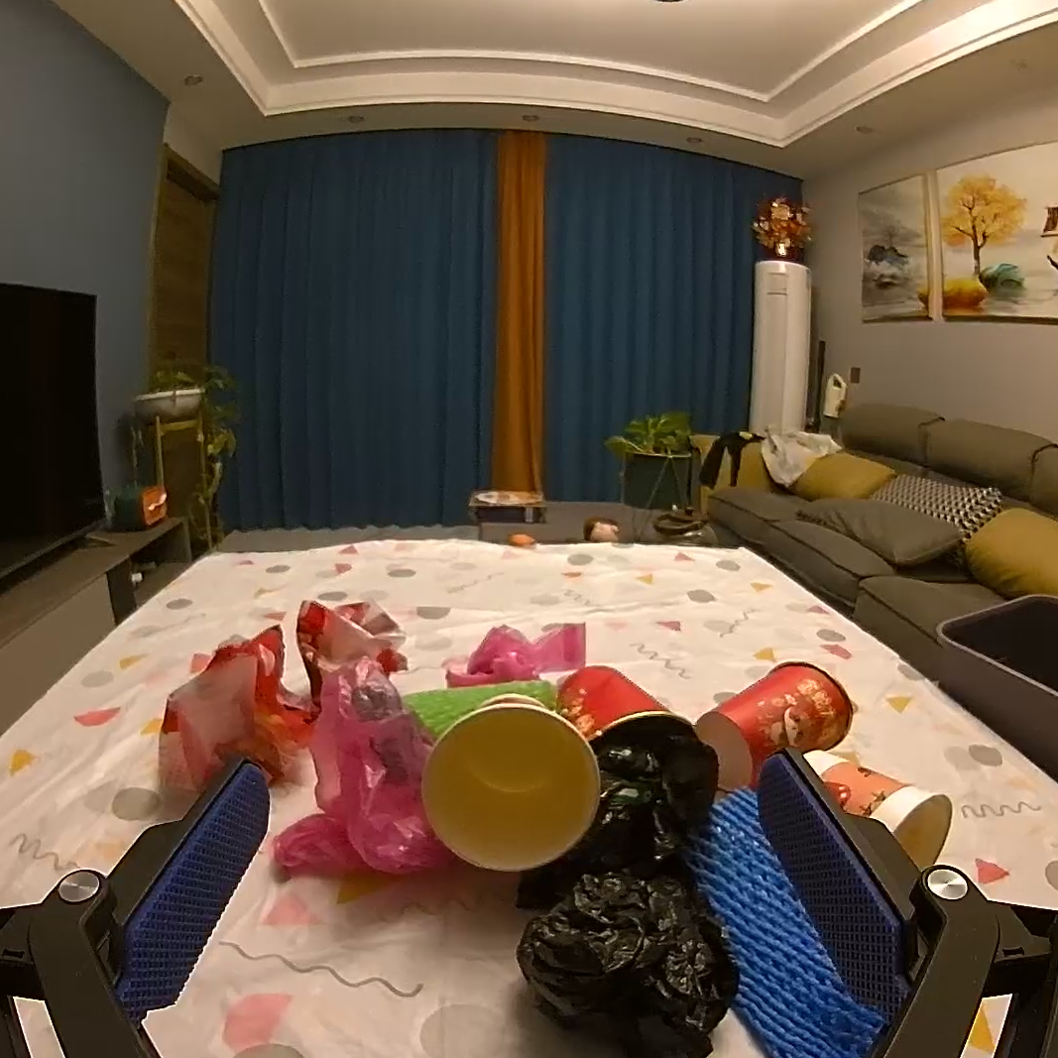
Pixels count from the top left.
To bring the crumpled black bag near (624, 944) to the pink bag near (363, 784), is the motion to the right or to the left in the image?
left

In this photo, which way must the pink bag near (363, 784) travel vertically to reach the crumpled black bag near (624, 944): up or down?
down

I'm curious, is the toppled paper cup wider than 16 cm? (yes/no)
no

